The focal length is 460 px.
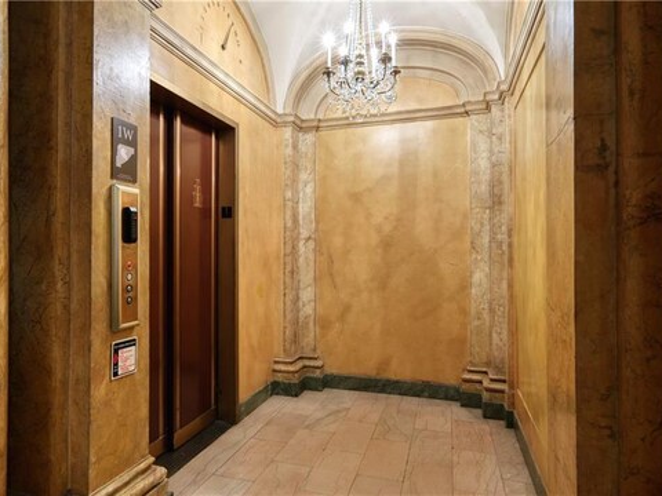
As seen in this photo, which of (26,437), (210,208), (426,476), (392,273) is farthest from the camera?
(392,273)

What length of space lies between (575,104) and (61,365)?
7.52 ft

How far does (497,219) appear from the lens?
4.20m

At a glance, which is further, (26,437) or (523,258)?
(523,258)

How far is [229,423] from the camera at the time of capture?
12.3 feet

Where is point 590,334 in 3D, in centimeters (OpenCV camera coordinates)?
(88, 29, 163)

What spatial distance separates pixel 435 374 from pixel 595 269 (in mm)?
3158

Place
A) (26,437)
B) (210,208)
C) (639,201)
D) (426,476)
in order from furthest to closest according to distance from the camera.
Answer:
(210,208) → (426,476) → (26,437) → (639,201)

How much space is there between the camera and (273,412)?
4.08 meters

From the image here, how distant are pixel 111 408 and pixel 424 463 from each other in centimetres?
211

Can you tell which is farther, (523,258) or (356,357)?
(356,357)

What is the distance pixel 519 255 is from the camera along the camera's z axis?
11.9 feet

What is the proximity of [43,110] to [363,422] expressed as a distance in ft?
10.6

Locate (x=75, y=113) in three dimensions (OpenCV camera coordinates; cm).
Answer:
(-113, -60, 196)

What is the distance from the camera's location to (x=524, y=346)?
10.9 ft

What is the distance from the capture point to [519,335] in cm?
358

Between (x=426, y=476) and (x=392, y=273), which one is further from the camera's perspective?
(x=392, y=273)

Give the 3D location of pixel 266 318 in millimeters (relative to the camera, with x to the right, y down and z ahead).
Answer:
(-624, 684, 4394)

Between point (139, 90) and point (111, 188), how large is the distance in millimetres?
555

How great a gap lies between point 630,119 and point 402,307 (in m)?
3.25

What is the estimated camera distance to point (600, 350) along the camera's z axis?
1.62 metres

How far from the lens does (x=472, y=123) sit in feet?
14.4

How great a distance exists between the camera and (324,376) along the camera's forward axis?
4.81 meters
